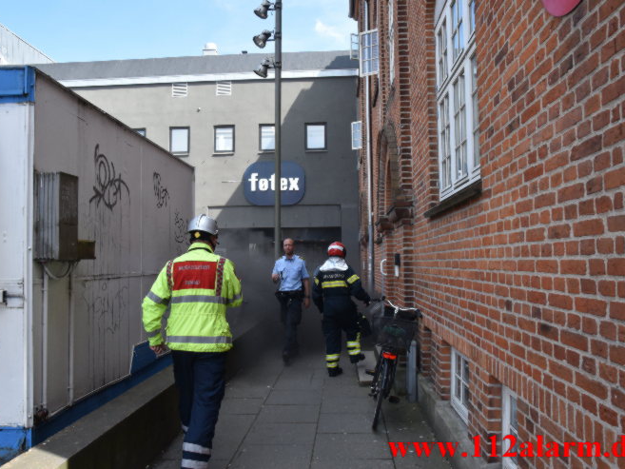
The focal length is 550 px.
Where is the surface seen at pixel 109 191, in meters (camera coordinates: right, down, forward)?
(-1.87, -0.39, 5.03)

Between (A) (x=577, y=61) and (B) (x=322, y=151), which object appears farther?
(B) (x=322, y=151)

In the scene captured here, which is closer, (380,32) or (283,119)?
(380,32)

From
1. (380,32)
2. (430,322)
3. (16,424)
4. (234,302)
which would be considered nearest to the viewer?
(16,424)

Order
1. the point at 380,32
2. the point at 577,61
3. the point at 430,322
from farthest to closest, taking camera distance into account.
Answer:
the point at 380,32, the point at 430,322, the point at 577,61

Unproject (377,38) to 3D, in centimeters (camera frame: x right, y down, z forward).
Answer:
(125, -379, 1062)

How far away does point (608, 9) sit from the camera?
6.15 ft

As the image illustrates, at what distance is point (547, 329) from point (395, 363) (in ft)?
11.1

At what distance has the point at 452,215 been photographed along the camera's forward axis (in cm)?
436

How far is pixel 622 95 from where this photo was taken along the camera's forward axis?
1801 mm

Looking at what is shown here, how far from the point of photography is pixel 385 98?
9.25 metres

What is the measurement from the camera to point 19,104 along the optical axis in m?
3.70

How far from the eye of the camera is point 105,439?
3.76 meters

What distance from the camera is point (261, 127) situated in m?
19.7

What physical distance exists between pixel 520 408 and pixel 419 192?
331 centimetres

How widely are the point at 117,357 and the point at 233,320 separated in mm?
6192

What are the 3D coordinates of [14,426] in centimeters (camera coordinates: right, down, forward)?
(-197, 127, 360)

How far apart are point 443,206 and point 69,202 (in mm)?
2861

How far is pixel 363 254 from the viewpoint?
1584 cm

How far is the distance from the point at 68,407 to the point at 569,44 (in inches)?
158

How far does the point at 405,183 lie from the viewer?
263 inches

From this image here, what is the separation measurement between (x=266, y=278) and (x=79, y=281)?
11277 mm

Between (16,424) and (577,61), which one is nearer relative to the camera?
(577,61)
